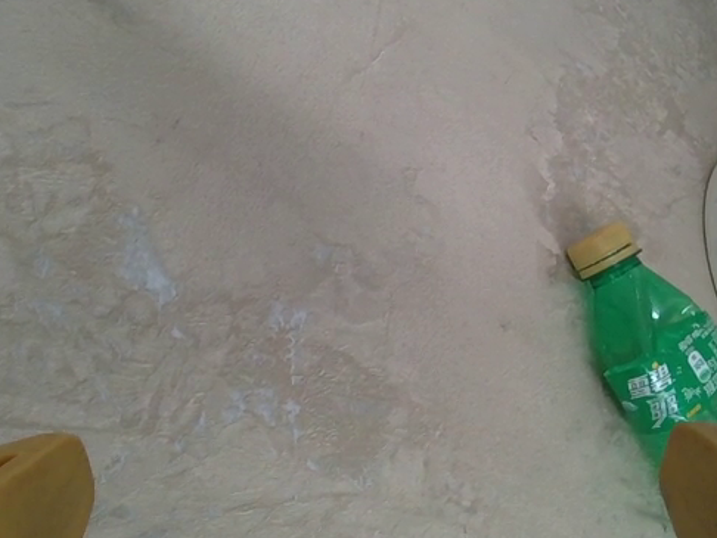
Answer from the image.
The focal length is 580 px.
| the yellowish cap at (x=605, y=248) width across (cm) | 2 |
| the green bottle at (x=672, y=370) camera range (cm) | 25 |
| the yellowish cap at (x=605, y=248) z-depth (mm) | 276 |
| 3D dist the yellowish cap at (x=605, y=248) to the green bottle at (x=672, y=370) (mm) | 62 |
